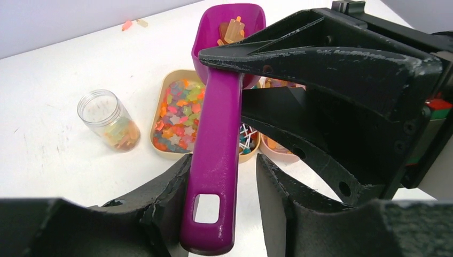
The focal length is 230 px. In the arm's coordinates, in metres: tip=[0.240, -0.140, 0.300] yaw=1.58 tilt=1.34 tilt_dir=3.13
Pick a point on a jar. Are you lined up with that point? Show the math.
Jar: at (102, 112)
Where the gripper would land if lowered vertically: (227, 159)
Gap right in the image ≈ -0.185 m
Gap up in the image ≈ 0.137 m
Image right, in the arm's axes = (cos(yaw), sin(yaw)) = (cos(1.58), sin(1.58)) = (-0.009, 1.000)
Image up, in the arm's axes = (-sin(yaw), cos(yaw)) = (-1.000, -0.009)
Move = gap right * image right + gap up * image up = -0.185 * (-0.009, 1.000) + 0.137 * (-1.000, -0.009) = (-0.135, -0.186) m
Goal = tip + move = (0.240, -0.140) + (-0.135, -0.186) = (0.105, -0.326) m
Distance to move = sqrt((-0.135)^2 + (-0.186)^2) = 0.230 m
Lined up (within 0.02 m)? 0.230 >= 0.02, so no
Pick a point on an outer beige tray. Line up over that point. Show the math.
Outer beige tray: at (181, 74)
Where the gripper would land if lowered vertically: (227, 159)
Gap right in the image ≈ -0.082 m
Gap up in the image ≈ 0.282 m
Image right, in the arm's axes = (cos(yaw), sin(yaw)) = (cos(1.58), sin(1.58)) = (-0.009, 1.000)
Image up, in the arm's axes = (-sin(yaw), cos(yaw)) = (-1.000, -0.009)
Move = gap right * image right + gap up * image up = -0.082 * (-0.009, 1.000) + 0.282 * (-1.000, -0.009) = (-0.281, -0.085) m
Goal = tip + move = (0.240, -0.140) + (-0.281, -0.085) = (-0.041, -0.225) m
Distance to move = sqrt((-0.281)^2 + (-0.085)^2) = 0.294 m
Lined up already (within 0.02 m)? 0.294 >= 0.02, so no
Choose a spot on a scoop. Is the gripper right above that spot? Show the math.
Scoop: at (207, 238)
Where the gripper would land if lowered vertically: (227, 159)
Gap right in the image ≈ -0.010 m
Gap up in the image ≈ -0.048 m
Image right, in the arm's axes = (cos(yaw), sin(yaw)) = (cos(1.58), sin(1.58)) = (-0.009, 1.000)
Image up, in the arm's axes = (-sin(yaw), cos(yaw)) = (-1.000, -0.009)
Move = gap right * image right + gap up * image up = -0.010 * (-0.009, 1.000) + (-0.048) * (-1.000, -0.009) = (0.048, -0.010) m
Goal = tip + move = (0.240, -0.140) + (0.048, -0.010) = (0.288, -0.150) m
Distance to move = sqrt(0.048^2 + (-0.010)^2) = 0.049 m
Lined up (within 0.02 m)? 0.049 >= 0.02, so no
